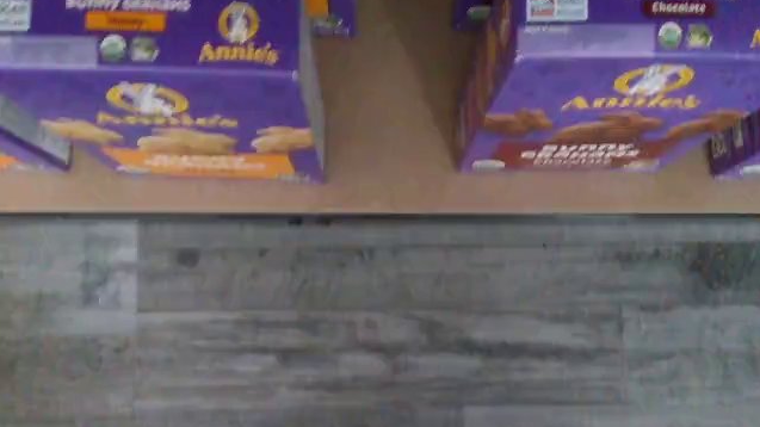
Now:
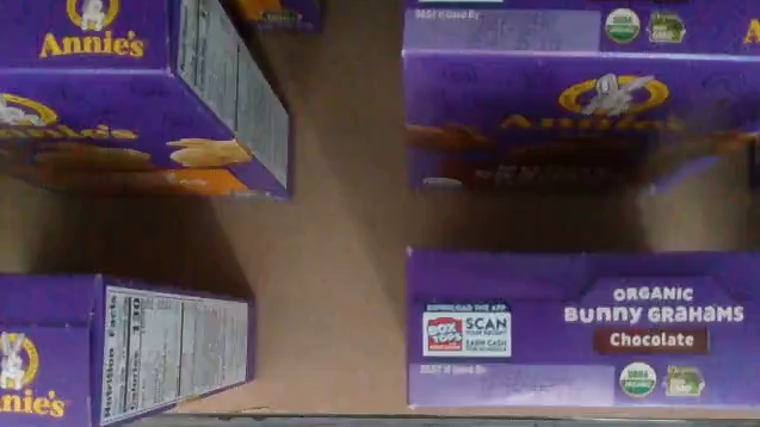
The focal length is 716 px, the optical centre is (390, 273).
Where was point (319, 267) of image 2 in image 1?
[376, 95]
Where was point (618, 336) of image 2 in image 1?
[658, 9]
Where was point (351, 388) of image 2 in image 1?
[404, 192]
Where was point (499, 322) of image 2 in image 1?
[579, 1]
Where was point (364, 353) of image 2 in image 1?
[414, 164]
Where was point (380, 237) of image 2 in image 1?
[426, 71]
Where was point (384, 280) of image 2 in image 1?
[430, 106]
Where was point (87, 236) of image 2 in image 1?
hidden
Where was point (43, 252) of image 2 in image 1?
hidden
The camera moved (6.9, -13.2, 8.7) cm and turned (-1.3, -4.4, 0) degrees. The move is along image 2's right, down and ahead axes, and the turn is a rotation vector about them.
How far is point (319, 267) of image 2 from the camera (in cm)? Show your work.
Match in image 1: (376, 95)
Lens distortion: small
Corrected for the turn = (376, 95) rotated by (1.3, 4.4, 0) degrees = (431, 77)
Shift in y = 77 - 267 = -190 px
Pixels from centre = 77 - 273 = -196 px
Depth = (focal length · move down - pixels from centre · move ahead) / shift = (716 · (-13.2) - (-196) · 8.7) / (-190) = (-9451.2 - (-1705.2)) / (-190) = -7746 / (-190) = 40.8 cm
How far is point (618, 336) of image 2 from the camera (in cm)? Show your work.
Match in image 1: (658, 9)
Lens distortion: small
Corrected for the turn = (658, 9) rotated by (1.3, 4.4, 0) degrees = (725, -19)
Shift in y = -19 - 336 = -355 px
Pixels from centre = -19 - 273 = -292 px
Depth = (focal length · move down - pixels from centre · move ahead) / shift = (716 · (-13.2) - (-292) · 8.7) / (-355) = (-9451.2 - (-2540.4)) / (-355) = -6910.8 / (-355) = 19.5 cm
